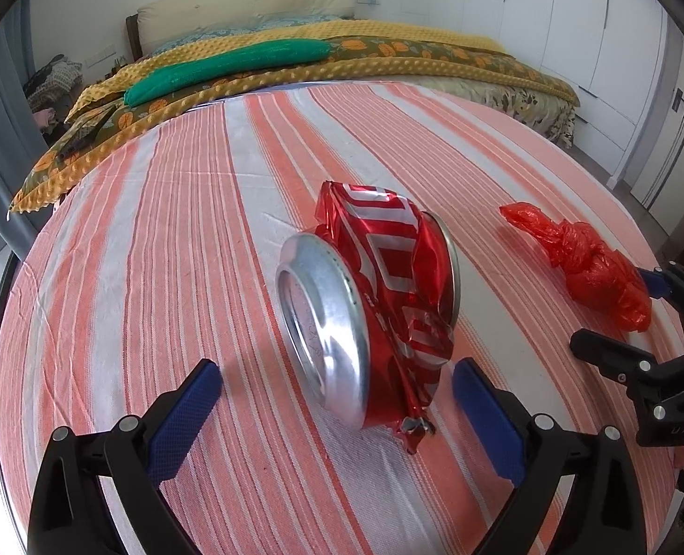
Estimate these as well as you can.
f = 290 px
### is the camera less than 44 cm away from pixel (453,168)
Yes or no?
yes

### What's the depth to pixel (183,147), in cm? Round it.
I'd say 24 cm.

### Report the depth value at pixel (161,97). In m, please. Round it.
Roughly 0.30 m from the viewpoint.

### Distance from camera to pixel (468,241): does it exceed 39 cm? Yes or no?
no

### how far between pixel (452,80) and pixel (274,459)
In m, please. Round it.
It comes to 0.75 m.

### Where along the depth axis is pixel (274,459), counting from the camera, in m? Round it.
Estimated at 0.09 m.

